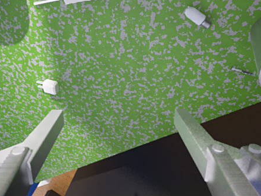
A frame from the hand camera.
the bolt located at 239,70/point 142,158 farther from lens:
point 142,158
nearer the camera, point 231,65 or the plug located at 197,17:
the plug located at 197,17
point 20,81 behind point 85,35 (depth):
118 mm
depth of point 210,46:
326 mm
point 169,139 range from camera:
704 mm
estimated depth of point 233,69:
333 mm
